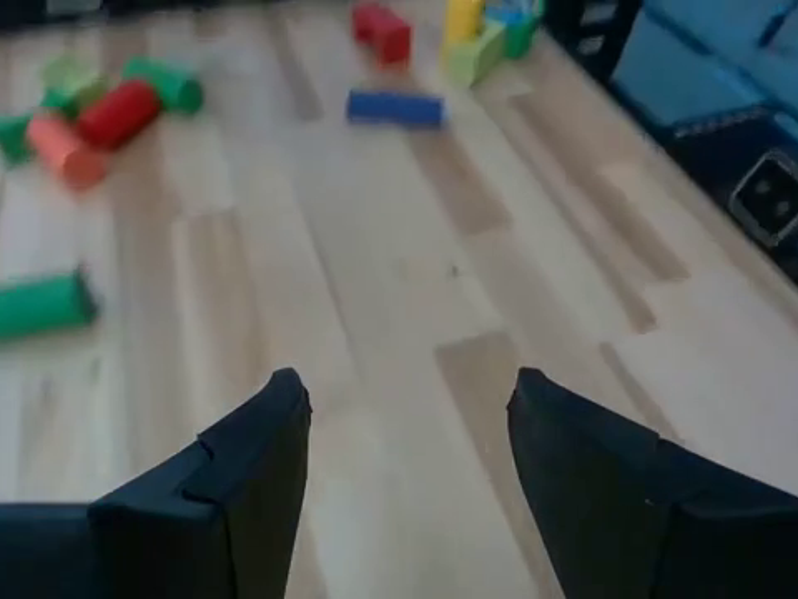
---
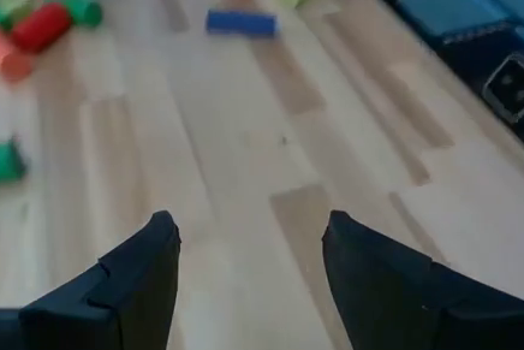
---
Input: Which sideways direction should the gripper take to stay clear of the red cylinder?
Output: right
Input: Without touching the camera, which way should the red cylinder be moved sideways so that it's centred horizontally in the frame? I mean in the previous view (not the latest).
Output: right
